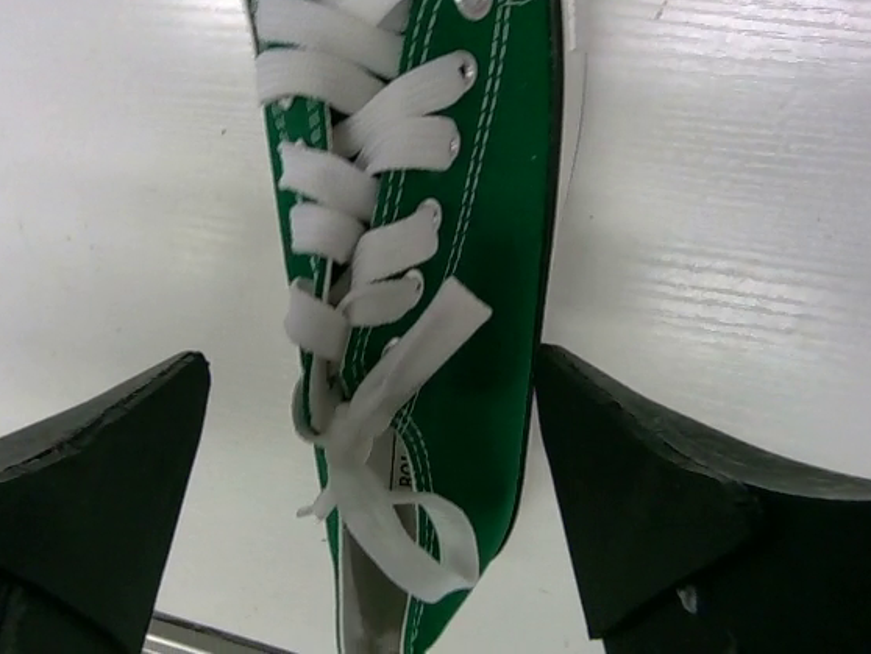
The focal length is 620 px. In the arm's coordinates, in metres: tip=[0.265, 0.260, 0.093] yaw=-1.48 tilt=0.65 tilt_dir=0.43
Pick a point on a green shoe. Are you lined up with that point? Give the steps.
Green shoe: at (408, 25)
Where the gripper would land if lowered straight down: (372, 361)
Offset right in the picture ~ 0.005 m
Offset up in the picture ~ 0.079 m
Picture right, in the arm's axes = (cos(yaw), sin(yaw)) = (cos(-1.48), sin(-1.48)) = (0.091, -0.996)
Picture up, in the arm's axes = (-sin(yaw), cos(yaw)) = (0.996, 0.091)
Move = offset right * picture right + offset up * picture up = 0.005 * (0.091, -0.996) + 0.079 * (0.996, 0.091) = (0.079, 0.002) m
Target = tip + move = (0.265, 0.260) + (0.079, 0.002) = (0.344, 0.262) m
Length of the move = sqrt(0.079**2 + 0.002**2) = 0.079 m
Lined up (within 0.02 m)? 0.079 >= 0.02, so no
